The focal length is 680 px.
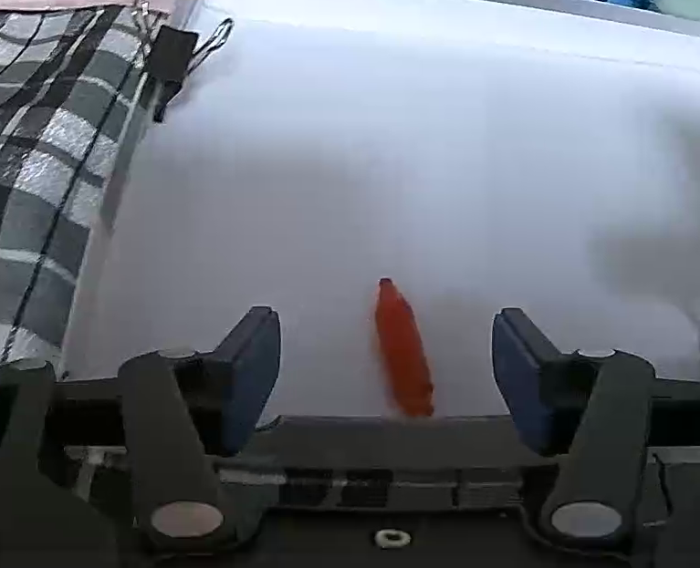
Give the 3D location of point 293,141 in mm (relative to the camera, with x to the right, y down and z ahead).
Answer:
(-21, -51, 242)

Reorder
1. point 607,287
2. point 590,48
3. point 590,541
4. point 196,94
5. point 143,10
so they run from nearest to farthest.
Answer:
point 590,541
point 607,287
point 196,94
point 143,10
point 590,48

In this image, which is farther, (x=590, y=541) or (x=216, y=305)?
(x=216, y=305)

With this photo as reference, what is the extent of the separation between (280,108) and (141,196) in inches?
2.90

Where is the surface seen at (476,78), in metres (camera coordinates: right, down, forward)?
(0.056, -0.090, 0.288)

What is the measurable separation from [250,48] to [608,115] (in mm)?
163

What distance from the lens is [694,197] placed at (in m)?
0.258

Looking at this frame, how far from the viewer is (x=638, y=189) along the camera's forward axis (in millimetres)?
255

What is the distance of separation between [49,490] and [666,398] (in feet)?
0.254

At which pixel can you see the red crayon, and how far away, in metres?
(402, 359), 0.185 metres

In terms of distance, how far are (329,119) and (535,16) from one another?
128 mm

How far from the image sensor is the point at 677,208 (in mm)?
251

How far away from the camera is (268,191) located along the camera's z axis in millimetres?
224

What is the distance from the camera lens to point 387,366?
18.7cm

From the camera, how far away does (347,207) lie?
0.225 metres

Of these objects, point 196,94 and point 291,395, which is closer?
point 291,395

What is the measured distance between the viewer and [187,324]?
185 mm

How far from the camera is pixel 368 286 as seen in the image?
0.206m
